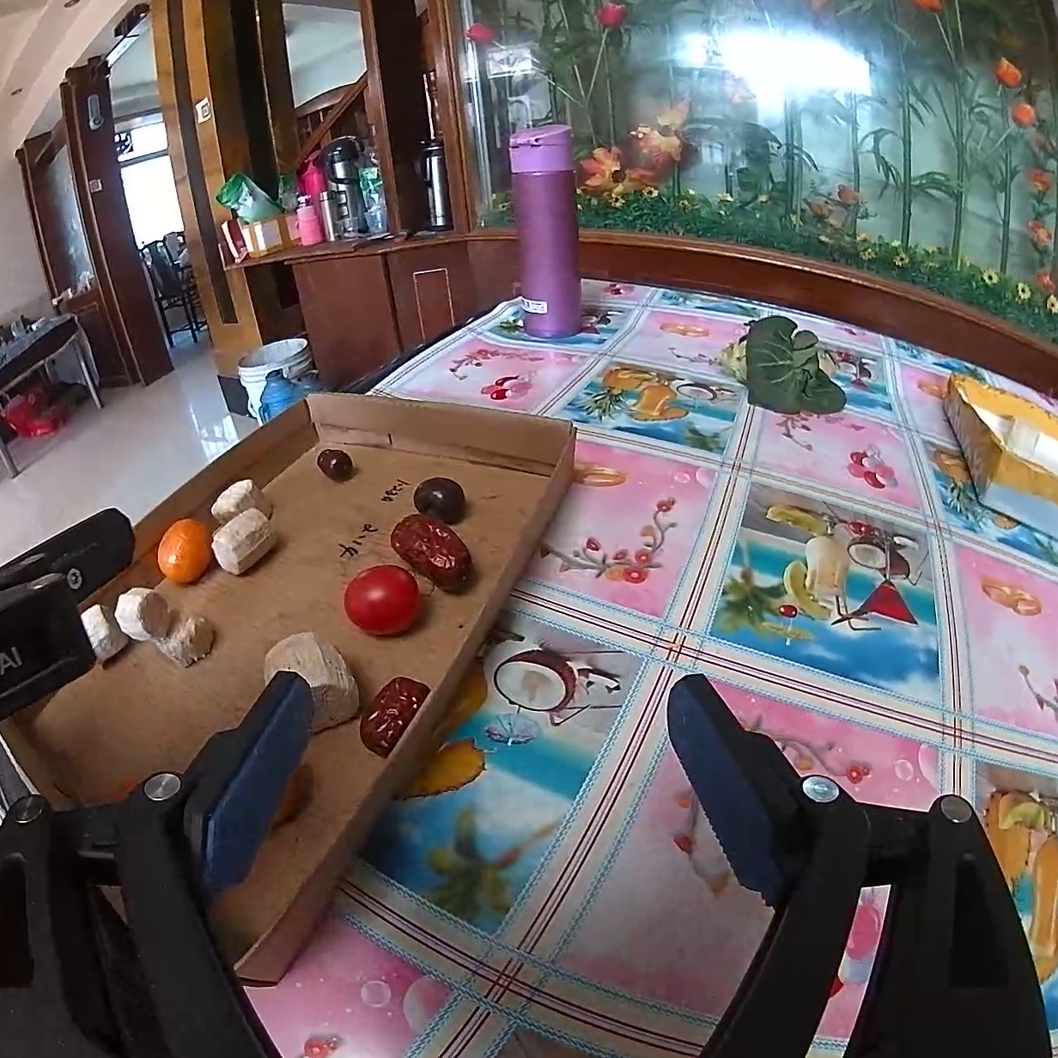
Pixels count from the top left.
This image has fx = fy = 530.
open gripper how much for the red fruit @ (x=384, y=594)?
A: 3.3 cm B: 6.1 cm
A
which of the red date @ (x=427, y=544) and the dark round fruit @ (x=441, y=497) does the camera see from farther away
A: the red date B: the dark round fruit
B
